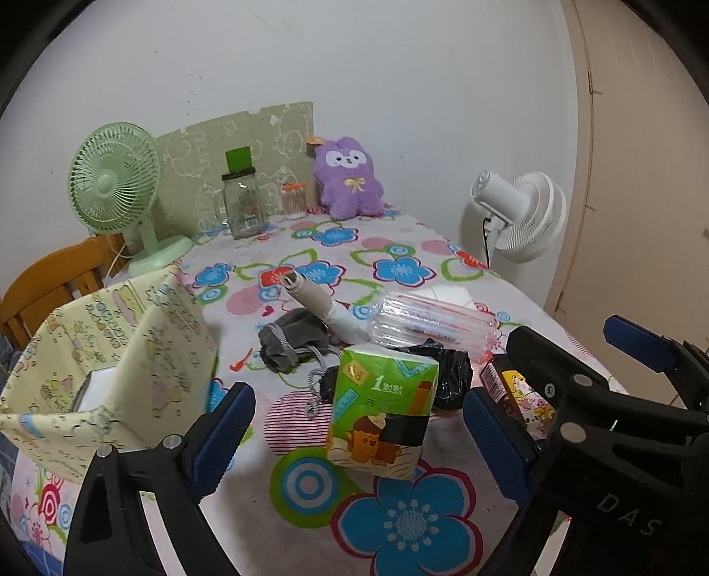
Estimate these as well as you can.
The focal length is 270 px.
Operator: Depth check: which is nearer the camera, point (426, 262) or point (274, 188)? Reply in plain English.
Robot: Out of point (426, 262) and point (274, 188), closest to the camera is point (426, 262).
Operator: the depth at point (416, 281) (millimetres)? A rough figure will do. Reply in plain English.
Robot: Relative to the camera, point (416, 281) sits at a depth of 331 mm.
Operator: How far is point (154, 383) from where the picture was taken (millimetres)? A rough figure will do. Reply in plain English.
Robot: The range from the camera to point (154, 383) is 121 mm.
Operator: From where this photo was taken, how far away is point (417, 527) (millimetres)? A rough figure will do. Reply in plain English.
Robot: Seen from the camera, point (417, 527) lies at a depth of 116 mm.
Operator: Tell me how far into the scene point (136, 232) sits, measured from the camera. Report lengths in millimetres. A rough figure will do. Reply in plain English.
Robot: Point (136, 232) appears at a camera distance of 535 mm.
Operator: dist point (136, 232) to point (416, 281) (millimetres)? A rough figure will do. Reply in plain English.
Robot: From point (136, 232) to point (416, 281) it is 721 mm.
